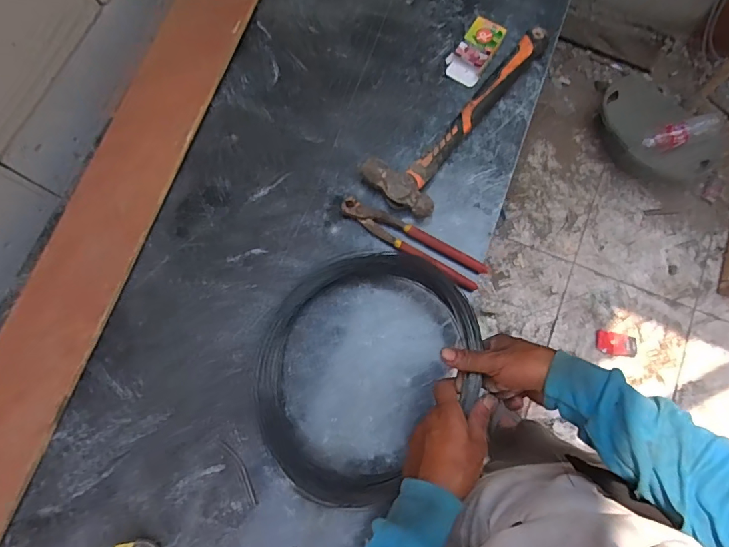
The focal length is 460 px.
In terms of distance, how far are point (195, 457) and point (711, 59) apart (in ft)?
5.980

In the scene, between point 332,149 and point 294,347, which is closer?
point 294,347

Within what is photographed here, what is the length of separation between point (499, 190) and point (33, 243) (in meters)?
0.761

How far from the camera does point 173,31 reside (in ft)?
2.397

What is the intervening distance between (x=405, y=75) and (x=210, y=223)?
37.2 centimetres

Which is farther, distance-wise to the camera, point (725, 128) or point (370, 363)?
point (725, 128)

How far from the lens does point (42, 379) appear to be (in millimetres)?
639

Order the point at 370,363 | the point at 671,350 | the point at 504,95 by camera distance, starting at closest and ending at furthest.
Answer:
the point at 370,363, the point at 504,95, the point at 671,350

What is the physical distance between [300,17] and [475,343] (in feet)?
1.983

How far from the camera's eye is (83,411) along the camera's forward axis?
635mm

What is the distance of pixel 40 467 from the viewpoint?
2.039 feet

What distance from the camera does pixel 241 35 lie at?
0.744 meters

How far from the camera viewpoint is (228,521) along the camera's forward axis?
585 millimetres

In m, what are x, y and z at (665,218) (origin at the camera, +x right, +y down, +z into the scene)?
(0.977, -0.179, 1.387)

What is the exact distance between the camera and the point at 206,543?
58.3 cm

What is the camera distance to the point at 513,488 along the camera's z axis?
479 mm

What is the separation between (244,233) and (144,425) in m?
0.285

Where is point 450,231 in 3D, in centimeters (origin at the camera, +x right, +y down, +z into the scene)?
(12.5, -6.1, 64.7)

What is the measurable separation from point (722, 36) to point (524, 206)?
0.773m

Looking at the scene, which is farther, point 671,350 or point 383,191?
point 671,350

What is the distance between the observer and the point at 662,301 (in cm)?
132.3

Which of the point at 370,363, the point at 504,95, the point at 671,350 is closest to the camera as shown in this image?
the point at 370,363

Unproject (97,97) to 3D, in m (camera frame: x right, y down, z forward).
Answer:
(-0.447, -0.299, 0.820)
